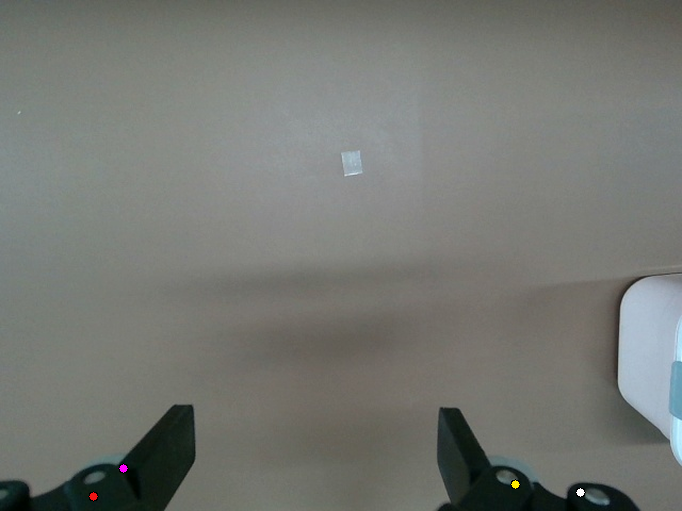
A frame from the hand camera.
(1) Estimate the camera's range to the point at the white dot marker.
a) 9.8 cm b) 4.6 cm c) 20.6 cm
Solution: a)
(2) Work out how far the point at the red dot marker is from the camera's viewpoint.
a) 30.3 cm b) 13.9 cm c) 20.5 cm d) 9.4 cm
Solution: d)
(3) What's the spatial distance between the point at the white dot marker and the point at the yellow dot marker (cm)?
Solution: 1.4 cm
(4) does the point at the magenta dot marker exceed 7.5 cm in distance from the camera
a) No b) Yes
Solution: b)
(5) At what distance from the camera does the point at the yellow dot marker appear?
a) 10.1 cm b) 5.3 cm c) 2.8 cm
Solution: a)
